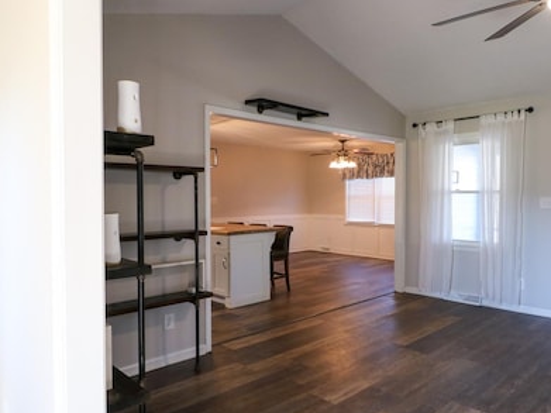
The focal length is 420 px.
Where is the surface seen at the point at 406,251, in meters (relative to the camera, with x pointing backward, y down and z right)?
(-5.88, 0.63, 1.83)

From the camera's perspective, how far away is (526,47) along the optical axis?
4009 mm

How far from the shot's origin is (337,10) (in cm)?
397

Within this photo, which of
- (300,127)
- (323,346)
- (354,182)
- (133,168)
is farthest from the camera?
(354,182)

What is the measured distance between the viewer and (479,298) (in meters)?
5.15

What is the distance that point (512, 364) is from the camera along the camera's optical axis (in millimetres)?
3382

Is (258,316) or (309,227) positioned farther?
(309,227)

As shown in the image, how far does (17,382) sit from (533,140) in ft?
17.0

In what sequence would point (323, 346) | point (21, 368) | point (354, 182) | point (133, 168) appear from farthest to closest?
point (354, 182), point (323, 346), point (133, 168), point (21, 368)

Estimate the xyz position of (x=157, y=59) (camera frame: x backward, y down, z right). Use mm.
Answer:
(-3306, -1136, -915)

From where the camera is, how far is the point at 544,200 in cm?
468

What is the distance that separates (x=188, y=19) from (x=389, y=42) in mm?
2079

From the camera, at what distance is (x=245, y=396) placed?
9.37 feet

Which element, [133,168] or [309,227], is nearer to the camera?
[133,168]

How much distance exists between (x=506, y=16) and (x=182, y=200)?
315 cm

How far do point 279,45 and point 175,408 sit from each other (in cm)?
331

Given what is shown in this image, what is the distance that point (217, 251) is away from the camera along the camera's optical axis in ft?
17.2

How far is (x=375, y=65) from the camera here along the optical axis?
189 inches

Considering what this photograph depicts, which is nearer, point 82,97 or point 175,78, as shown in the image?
point 82,97

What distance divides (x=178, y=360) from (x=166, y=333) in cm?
25

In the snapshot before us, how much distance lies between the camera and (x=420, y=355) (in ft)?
11.7

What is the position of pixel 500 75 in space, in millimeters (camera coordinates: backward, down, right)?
(-4520, -1408, 2426)

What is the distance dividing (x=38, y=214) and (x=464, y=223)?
501 cm
